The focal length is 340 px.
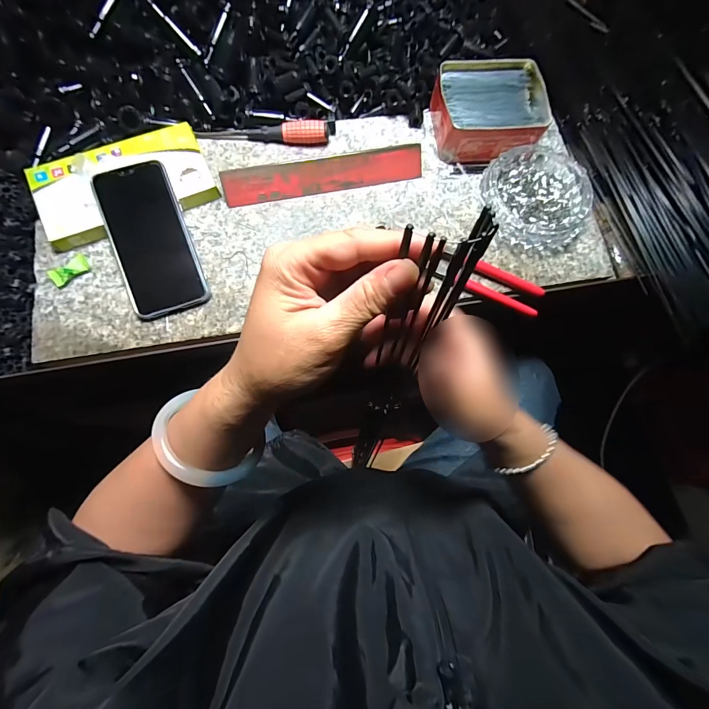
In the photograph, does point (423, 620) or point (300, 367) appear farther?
point (423, 620)

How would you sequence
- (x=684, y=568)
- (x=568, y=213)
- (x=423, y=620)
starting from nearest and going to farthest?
1. (x=423, y=620)
2. (x=684, y=568)
3. (x=568, y=213)

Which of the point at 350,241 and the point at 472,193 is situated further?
the point at 472,193

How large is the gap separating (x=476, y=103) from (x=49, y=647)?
23.55 inches

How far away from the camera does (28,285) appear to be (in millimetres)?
367

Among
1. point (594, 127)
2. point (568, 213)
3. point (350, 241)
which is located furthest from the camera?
point (594, 127)

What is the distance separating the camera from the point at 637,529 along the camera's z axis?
0.27 m

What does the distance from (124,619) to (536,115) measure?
2.001ft

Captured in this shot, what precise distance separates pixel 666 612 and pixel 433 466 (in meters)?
0.29

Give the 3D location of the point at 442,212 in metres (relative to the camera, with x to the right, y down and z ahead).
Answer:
(0.106, -0.171, 0.407)

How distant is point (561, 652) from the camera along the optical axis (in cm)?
19.6

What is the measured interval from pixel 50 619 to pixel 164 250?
301mm

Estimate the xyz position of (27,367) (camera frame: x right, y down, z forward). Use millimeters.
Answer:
(-340, 14, 353)

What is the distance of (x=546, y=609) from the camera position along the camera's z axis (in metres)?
0.22

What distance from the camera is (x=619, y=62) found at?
46.4 centimetres

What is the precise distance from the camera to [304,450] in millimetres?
532

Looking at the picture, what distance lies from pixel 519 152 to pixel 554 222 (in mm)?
96

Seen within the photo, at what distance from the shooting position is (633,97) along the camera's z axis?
1.482ft

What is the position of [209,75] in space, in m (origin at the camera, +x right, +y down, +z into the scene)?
(-0.173, -0.333, 0.404)

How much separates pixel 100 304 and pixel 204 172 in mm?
182

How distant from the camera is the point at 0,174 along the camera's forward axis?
0.37m

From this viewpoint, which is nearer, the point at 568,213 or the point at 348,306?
the point at 348,306

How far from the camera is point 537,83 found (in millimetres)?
415
